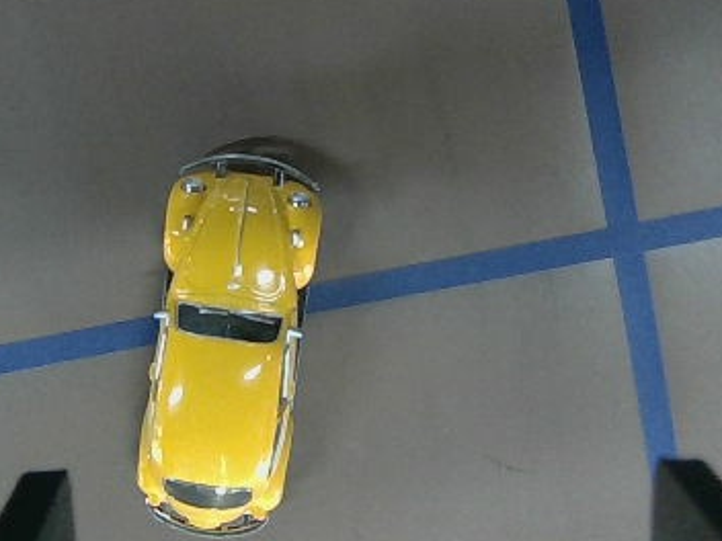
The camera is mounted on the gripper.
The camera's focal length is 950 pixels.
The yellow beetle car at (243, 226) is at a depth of 28.3 cm.
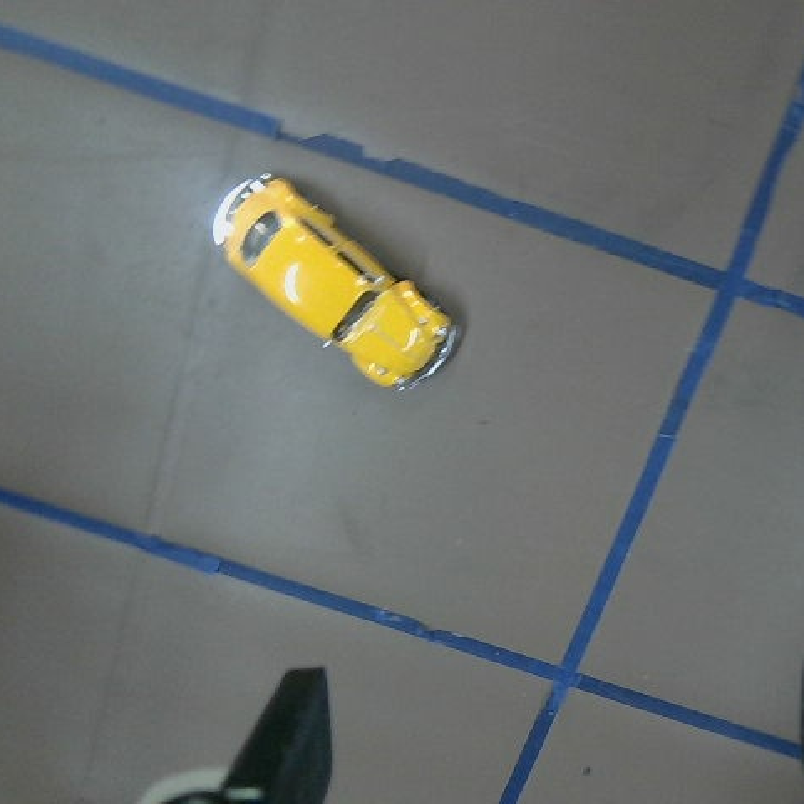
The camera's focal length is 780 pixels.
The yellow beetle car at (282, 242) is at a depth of 35.3 cm.
